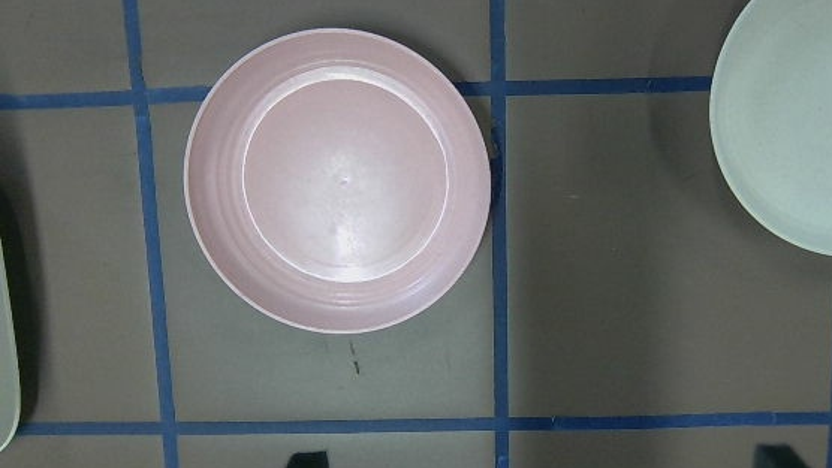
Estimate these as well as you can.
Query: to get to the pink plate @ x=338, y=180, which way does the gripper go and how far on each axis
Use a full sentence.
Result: The three-part move needed to put the fingertips on the pink plate @ x=338, y=180 is 11.4 centimetres to the left, 4.5 centimetres up and 32.3 centimetres forward.
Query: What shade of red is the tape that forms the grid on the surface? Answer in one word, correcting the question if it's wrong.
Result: Blue
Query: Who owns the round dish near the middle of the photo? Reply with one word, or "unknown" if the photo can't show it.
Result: Unknown
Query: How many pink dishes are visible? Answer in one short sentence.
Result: There is one pink dish.
